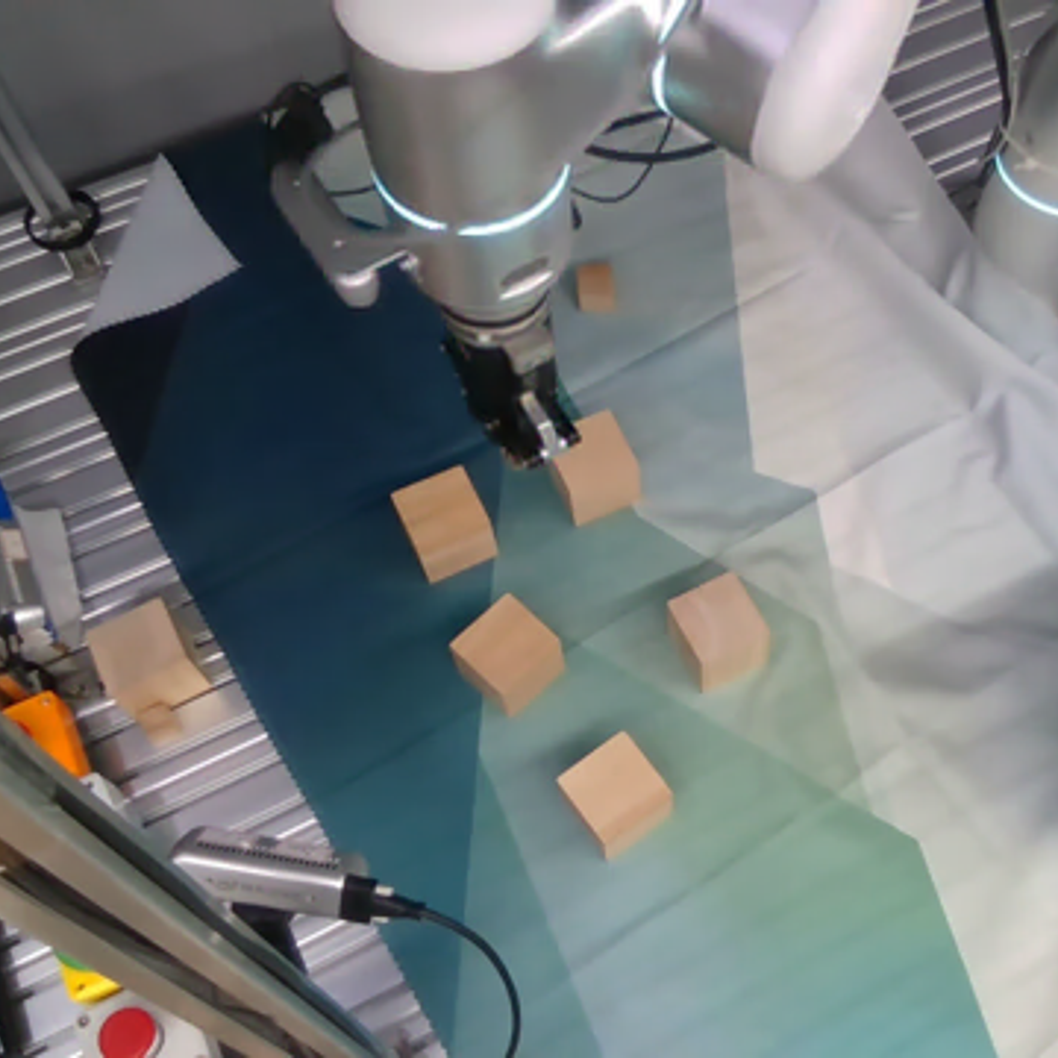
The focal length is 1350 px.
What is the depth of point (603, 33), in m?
0.617
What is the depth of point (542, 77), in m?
0.609
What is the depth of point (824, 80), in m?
0.618
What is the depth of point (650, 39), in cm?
63.4
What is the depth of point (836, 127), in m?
0.647
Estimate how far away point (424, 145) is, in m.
0.620
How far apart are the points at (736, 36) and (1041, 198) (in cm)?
51.7
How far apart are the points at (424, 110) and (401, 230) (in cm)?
10.9
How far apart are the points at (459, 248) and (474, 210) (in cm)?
3.9
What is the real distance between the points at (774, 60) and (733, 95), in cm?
2.6
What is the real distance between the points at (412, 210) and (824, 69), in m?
0.213
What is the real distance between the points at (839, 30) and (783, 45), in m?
0.026
